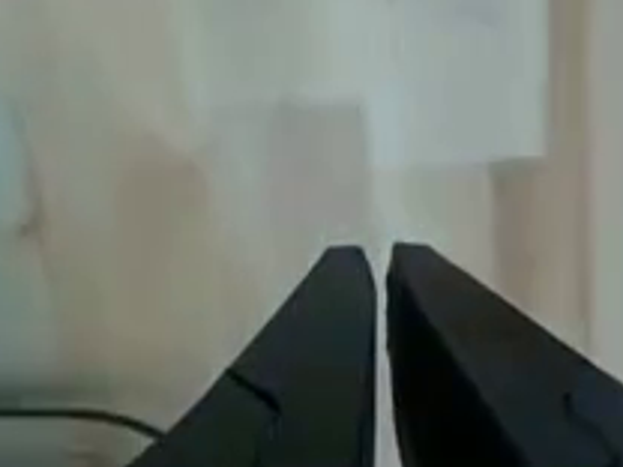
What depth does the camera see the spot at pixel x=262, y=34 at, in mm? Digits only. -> 229
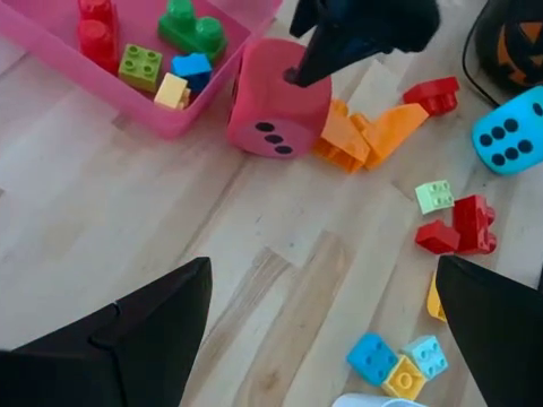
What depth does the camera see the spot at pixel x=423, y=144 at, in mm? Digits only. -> 436
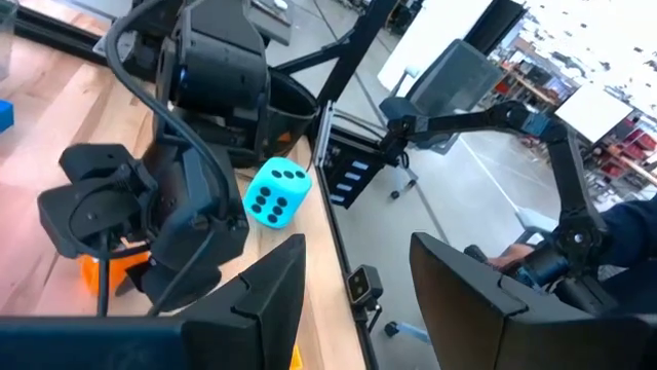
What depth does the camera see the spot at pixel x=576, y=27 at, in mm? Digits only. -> 4427
